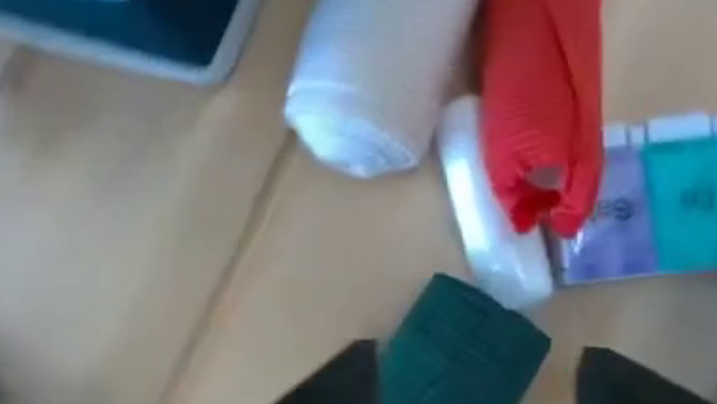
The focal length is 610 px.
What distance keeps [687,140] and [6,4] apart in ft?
0.769

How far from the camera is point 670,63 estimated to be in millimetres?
241

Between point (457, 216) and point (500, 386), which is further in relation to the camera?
point (457, 216)

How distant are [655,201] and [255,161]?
0.153 meters

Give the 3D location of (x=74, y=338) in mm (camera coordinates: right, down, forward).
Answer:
(-110, 54, 246)

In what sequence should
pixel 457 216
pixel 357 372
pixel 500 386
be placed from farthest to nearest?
pixel 457 216 > pixel 500 386 > pixel 357 372

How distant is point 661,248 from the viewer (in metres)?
0.205

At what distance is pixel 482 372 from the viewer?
0.596ft

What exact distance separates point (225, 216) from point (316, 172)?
4.0cm

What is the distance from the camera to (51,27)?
0.762ft

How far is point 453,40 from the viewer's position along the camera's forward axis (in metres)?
0.214

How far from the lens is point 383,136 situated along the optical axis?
203 mm

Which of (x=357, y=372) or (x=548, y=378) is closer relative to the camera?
(x=357, y=372)

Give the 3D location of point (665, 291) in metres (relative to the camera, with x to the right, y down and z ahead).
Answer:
(0.119, 0.035, 0.225)

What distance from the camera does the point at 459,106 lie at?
22.2cm

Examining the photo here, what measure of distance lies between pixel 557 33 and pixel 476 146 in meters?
0.047

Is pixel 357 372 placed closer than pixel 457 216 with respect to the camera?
Yes

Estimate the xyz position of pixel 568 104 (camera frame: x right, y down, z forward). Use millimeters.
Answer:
(63, -29, 180)

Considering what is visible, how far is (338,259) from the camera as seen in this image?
24.1cm

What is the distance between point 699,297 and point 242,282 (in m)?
0.179

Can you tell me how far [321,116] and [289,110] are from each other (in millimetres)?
16

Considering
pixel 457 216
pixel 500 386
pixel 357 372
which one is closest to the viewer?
pixel 357 372

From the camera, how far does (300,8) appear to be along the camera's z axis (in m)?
0.261
